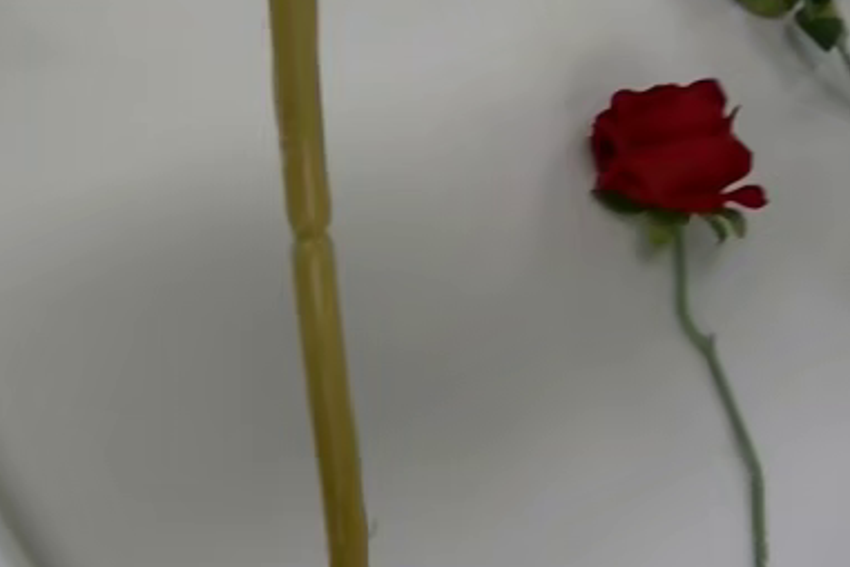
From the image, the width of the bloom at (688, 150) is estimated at 3 in.
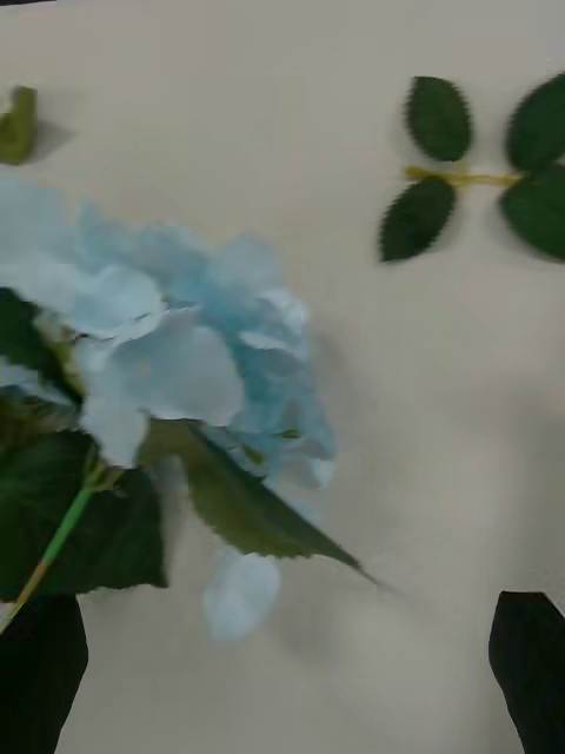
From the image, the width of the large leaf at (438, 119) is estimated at 1 in.
